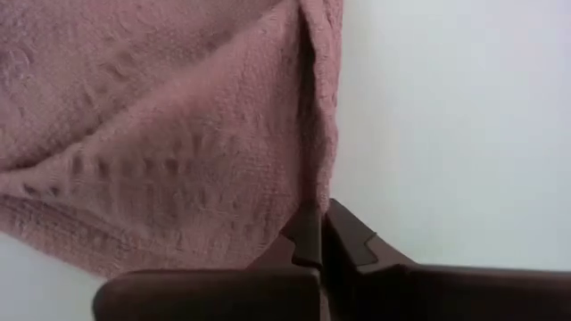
What is the distance between pixel (x=476, y=136) and pixel (x=248, y=160), measured point to point? Measure in millimeters. Reply in plain English.
Roughly 113 mm in a straight line.
Camera-wise, pixel (x=408, y=94) or pixel (x=248, y=160), which is closer? Reply in plain English.
Pixel (x=248, y=160).
Is the gap between the camera and pixel (x=89, y=214) smaller than 50 mm?
No
